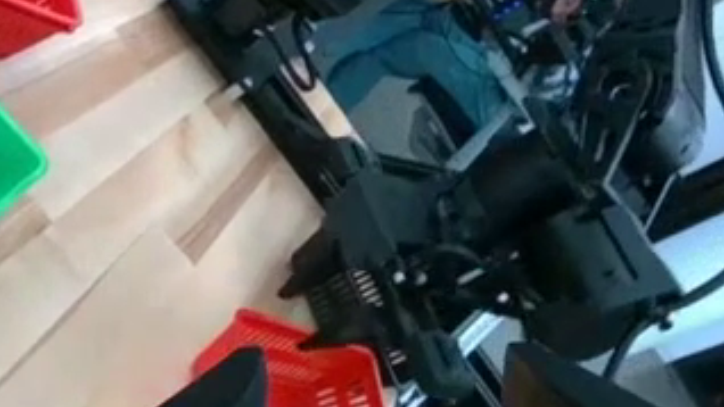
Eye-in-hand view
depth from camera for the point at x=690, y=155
I'd estimate 42.9 cm.
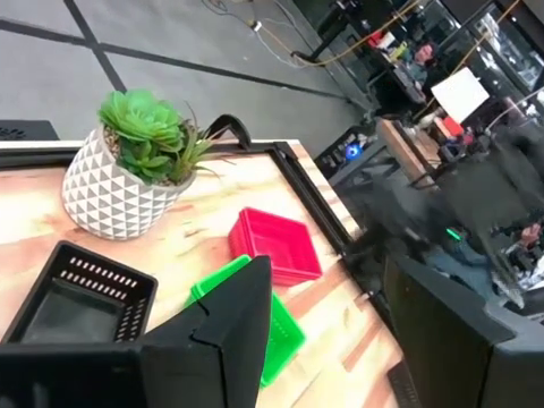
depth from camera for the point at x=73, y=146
I'd estimate 52.5 cm.
